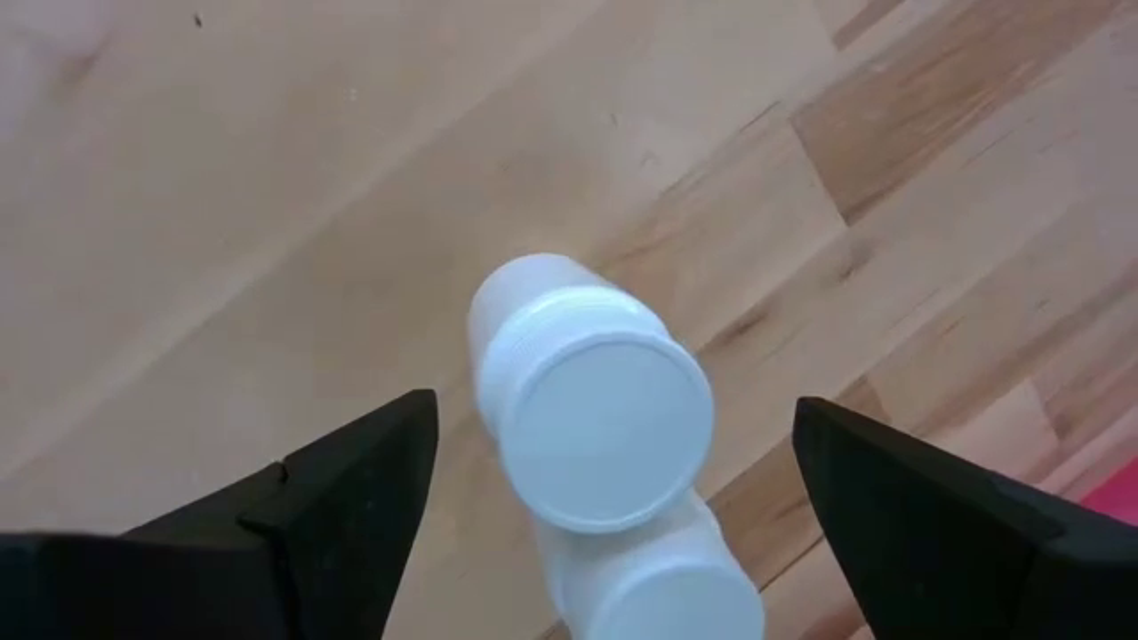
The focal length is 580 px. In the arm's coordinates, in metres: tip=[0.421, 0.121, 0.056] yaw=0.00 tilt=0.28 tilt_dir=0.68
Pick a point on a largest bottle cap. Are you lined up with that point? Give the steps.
Largest bottle cap: pixel (594, 392)
Going straight down, the gripper lands at: (625, 425)
Offset right in the picture ≈ -0.011 m
Offset up in the picture ≈ 0.012 m
Picture right, in the arm's axes = (cos(yaw), sin(yaw)) = (cos(0.00), sin(0.00)) = (1.000, 0.000)
Picture up, in the arm's axes = (-sin(yaw), cos(yaw)) = (0.000, 1.000)
Move = offset right · picture right + offset up · picture up = -0.011 · (1.000, 0.000) + 0.012 · (0.000, 1.000) = (-0.011, 0.012) m
New position = tip + move = (0.421, 0.121) + (-0.011, 0.012) = (0.410, 0.133) m
Distance to move = √((-0.011)² + 0.012²) = 0.016 m
Lined up (within 0.02 m)? 0.016 < 0.02, so yes
